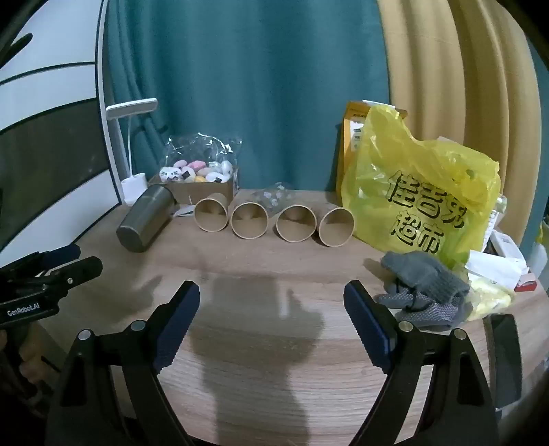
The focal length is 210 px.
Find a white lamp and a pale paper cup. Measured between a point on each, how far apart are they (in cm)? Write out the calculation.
White lamp: pixel (134, 186), depth ~ 55.5 cm
Pale paper cup: pixel (210, 211), depth ~ 43.8 cm
Offset in the image plane ~ 31.6 cm
Depth offset = 55.5 - 43.8 = 11.7 cm
Total distance = sqrt(offset in the image plane**2 + depth offset**2) = sqrt(31.6**2 + 11.7**2) = 33.7 cm
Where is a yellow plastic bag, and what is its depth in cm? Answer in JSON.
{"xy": [412, 194], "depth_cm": 31.1}
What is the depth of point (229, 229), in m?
0.432
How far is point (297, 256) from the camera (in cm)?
35.5
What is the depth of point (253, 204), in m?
0.387
